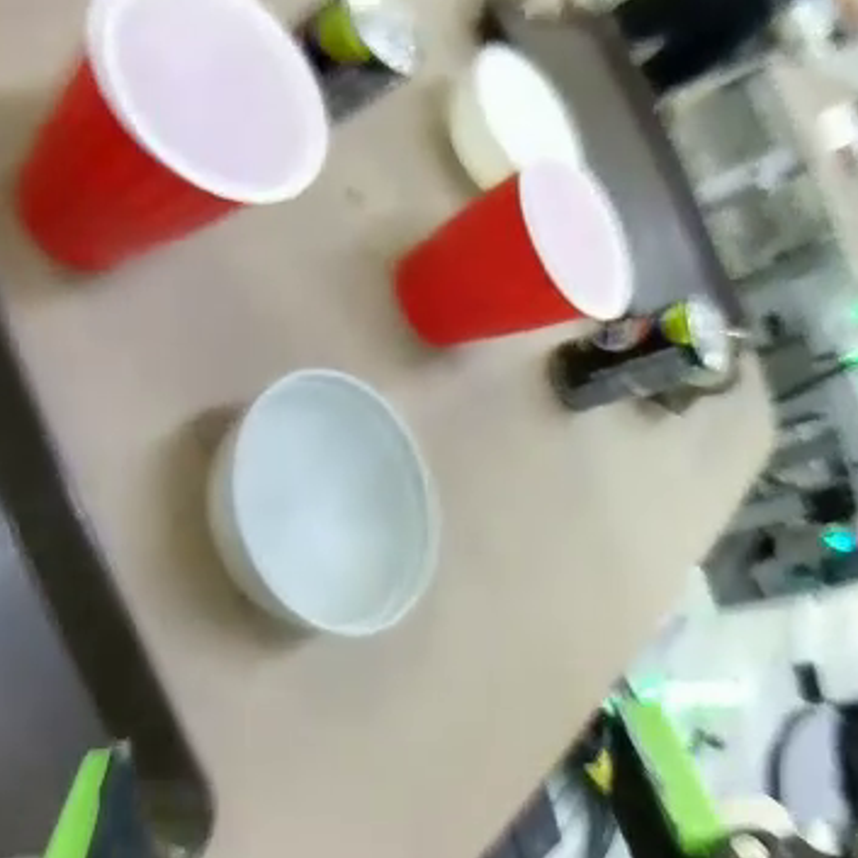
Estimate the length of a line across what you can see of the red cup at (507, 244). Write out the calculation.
Real span ~ 8.0 cm
Endpoints: (498, 185), (522, 329)
Span in the image = sqrt((522 - 498)**2 + (329 - 185)**2) = 146 px
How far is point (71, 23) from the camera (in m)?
0.40
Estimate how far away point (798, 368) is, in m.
2.07
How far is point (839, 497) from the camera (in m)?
2.13
